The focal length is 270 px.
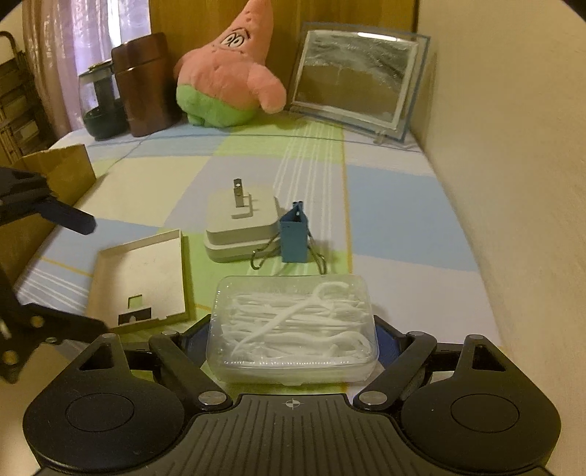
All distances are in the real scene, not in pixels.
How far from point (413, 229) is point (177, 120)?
457 millimetres

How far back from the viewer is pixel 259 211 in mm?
200

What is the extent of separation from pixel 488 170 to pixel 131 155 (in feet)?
1.527

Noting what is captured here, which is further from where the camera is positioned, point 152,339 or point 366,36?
point 366,36

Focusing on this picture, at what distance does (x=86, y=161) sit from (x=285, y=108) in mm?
328

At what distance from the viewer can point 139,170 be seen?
0.319 metres

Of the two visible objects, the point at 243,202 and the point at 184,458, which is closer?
the point at 184,458

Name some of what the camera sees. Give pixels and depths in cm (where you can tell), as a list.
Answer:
- wall (494, 147): 17.4 cm
- framed panel (352, 81): 34.2 cm
- cardboard box (62, 172): 24.9 cm
- lid (147, 271): 19.5 cm
- brown canister (145, 84): 36.1 cm
- glass jar (97, 103)

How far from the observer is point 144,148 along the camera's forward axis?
0.375 m

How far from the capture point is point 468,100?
208mm

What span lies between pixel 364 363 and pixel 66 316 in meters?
0.149

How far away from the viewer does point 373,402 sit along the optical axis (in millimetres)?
56

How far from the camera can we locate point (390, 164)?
0.308m

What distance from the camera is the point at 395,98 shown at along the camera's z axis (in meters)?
0.315

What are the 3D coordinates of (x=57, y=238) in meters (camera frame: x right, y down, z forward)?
(-0.268, -0.017, 0.229)

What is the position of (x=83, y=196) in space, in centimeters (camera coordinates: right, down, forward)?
(-28.2, -7.7, 28.8)

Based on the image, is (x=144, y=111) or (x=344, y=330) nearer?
(x=344, y=330)

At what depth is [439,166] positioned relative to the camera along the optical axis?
11.66 inches
